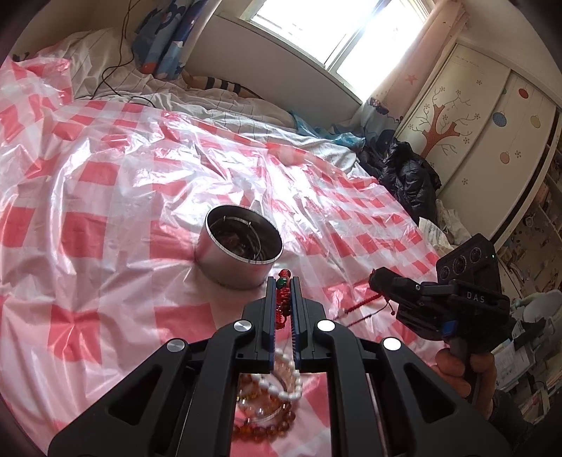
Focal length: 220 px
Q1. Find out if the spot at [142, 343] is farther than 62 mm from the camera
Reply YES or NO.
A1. YES

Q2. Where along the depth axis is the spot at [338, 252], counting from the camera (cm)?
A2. 40.1

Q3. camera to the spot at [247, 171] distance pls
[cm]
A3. 47.2

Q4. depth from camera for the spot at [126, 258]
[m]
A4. 0.179

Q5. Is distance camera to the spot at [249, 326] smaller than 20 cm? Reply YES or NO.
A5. YES

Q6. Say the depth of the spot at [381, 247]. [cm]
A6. 52.5

